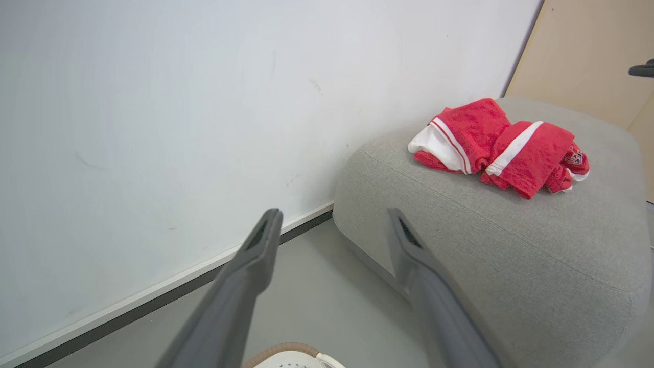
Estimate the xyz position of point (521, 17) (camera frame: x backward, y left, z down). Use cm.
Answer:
(-110.6, -90.7, -83.4)

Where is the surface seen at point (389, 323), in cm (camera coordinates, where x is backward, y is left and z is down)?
(-56.7, -14.2, 29.3)

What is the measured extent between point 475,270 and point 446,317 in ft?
1.35

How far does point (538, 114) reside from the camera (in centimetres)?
78.2

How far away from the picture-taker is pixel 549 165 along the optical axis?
380mm

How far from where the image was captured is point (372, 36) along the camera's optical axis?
590mm

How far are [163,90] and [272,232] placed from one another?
40.1cm

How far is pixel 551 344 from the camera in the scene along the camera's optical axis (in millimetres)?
347

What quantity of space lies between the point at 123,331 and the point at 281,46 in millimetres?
657

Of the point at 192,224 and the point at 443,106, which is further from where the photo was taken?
the point at 443,106

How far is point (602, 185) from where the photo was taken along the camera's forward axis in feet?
1.42

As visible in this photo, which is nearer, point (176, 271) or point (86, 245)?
point (86, 245)

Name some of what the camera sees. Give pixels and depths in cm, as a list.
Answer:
- seat [511,245]: 37.2 cm
- clothing [498,145]: 40.8 cm
- beige panel [592,51]: 100.7 cm

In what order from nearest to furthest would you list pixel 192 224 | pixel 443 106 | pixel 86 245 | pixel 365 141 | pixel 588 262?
pixel 588 262, pixel 86 245, pixel 192 224, pixel 365 141, pixel 443 106

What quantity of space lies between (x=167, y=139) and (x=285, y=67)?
254 millimetres

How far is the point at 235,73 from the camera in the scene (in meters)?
0.43

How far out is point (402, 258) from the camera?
82 mm

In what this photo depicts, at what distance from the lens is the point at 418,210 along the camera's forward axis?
1.509 feet
